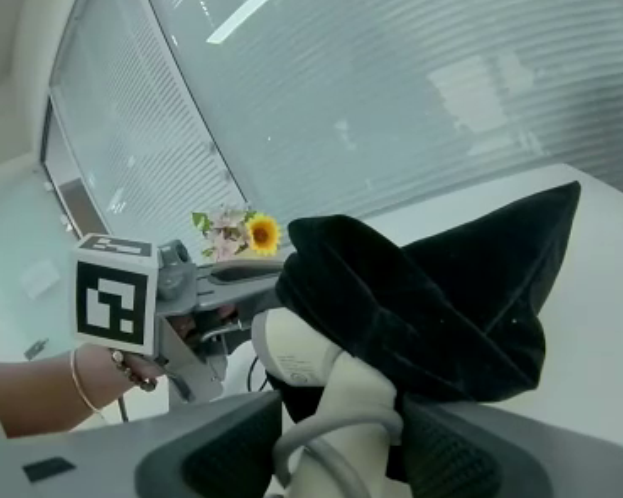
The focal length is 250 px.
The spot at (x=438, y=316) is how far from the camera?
That's 9.2 centimetres.
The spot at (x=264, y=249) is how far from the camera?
That's 55.0 centimetres.
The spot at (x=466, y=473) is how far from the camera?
That's 4.4 centimetres.
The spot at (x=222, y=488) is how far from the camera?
That's 5.4 centimetres.
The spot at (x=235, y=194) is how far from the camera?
That's 77.4 centimetres.
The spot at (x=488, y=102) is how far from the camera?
That's 39.8 centimetres.
